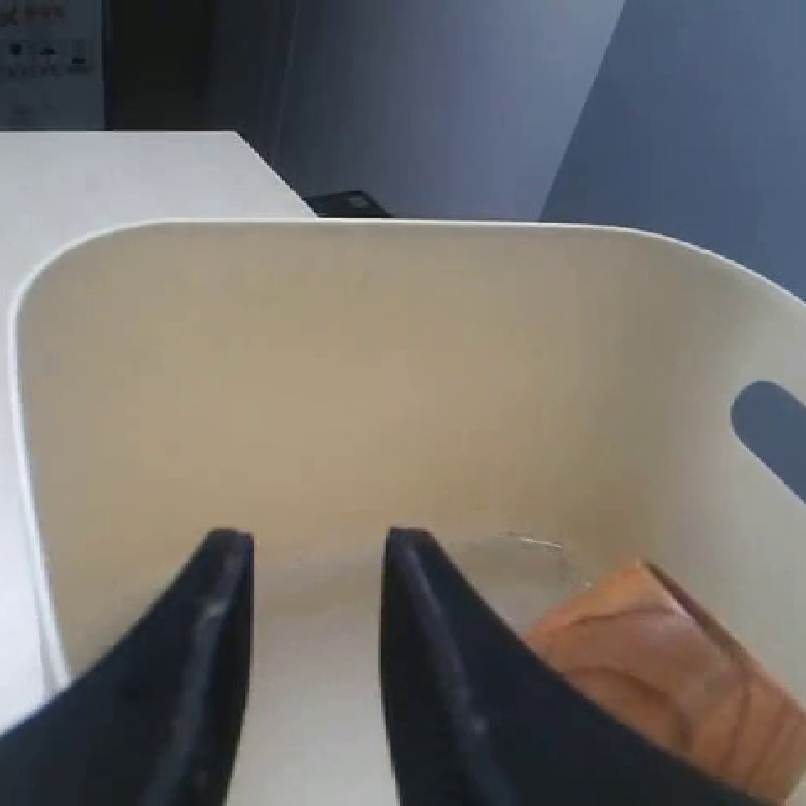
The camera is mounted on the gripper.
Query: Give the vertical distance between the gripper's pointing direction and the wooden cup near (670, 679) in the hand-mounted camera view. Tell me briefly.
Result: About 7.9 centimeters down.
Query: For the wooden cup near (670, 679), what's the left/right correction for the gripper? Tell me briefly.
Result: Approximately 9.1 centimeters to the right.
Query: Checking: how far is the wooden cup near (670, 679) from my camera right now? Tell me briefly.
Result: 21.6 centimeters.
